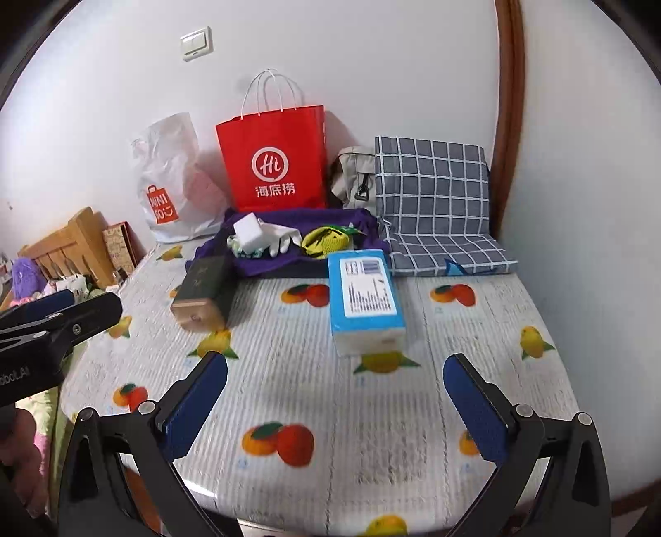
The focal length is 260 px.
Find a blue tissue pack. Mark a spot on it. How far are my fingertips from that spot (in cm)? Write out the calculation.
Where the fingertips would meet: at (338, 351), depth ≈ 12.9 cm
Blue tissue pack: at (364, 298), depth ≈ 33.0 cm
Forward = object depth − fingertip depth = 33.0 − 12.9 = 20.1 cm
Right of the fingertips ≈ 3.5 cm
Down from the fingertips ≈ -1.4 cm
Distance = √(forward² + right² + down²) = √(20.1² + 3.5² + (-1.4)²) = 20.5 cm
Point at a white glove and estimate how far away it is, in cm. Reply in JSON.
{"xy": [285, 240], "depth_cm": 51.9}
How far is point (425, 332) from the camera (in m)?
0.351
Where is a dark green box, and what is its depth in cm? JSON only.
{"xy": [205, 289], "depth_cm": 34.9}
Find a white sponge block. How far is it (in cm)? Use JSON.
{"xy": [248, 231], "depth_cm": 46.8}
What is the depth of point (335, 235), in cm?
45.2
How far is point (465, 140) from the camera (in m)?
0.563
